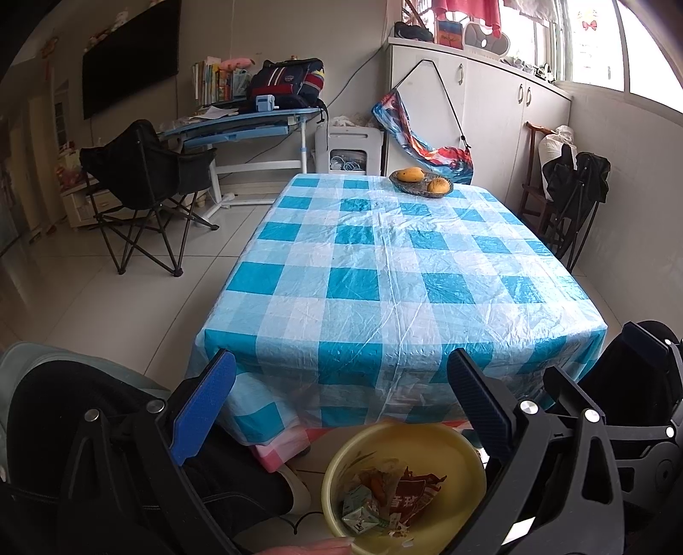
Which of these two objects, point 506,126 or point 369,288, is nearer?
point 369,288

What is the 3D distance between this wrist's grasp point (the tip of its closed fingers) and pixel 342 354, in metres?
0.092

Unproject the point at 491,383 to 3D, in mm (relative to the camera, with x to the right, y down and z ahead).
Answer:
(55, 39, 79)

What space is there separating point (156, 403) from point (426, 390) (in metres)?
0.247

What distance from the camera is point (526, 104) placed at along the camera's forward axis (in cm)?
97.6

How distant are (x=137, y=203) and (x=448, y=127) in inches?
60.29

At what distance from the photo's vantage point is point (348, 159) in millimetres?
1336

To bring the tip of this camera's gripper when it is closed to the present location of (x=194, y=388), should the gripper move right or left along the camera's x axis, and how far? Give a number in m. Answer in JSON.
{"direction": "left", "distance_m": 0.051}

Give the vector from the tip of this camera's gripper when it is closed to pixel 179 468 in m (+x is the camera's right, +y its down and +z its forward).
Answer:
(-0.040, 0.014, -0.086)

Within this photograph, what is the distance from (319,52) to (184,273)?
141.5 cm

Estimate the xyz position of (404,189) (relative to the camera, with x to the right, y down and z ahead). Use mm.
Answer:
(137, -186, 525)

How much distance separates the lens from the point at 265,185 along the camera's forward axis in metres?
1.633

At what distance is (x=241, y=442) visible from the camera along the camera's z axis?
0.901 feet

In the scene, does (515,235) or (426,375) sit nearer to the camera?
(426,375)

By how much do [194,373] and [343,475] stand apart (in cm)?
31.4

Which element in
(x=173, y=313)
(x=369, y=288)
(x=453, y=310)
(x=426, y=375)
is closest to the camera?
(x=426, y=375)

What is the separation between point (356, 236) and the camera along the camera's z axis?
0.373 m

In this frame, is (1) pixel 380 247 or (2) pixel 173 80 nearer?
(1) pixel 380 247

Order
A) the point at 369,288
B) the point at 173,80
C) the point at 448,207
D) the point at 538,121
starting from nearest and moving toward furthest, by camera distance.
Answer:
the point at 369,288 → the point at 448,207 → the point at 538,121 → the point at 173,80

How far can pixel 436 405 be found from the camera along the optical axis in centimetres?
27.1

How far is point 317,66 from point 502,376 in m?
1.397

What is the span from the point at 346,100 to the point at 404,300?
1482 millimetres

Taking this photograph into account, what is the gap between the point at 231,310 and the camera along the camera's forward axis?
24.7 cm

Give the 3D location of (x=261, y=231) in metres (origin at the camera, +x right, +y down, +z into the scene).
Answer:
(-0.118, -0.069, 0.379)

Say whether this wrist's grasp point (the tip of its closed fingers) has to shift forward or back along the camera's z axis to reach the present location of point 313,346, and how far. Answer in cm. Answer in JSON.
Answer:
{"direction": "forward", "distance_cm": 8.9}

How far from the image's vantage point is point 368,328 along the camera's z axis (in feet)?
0.771

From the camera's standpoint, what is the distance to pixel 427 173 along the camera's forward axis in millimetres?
594
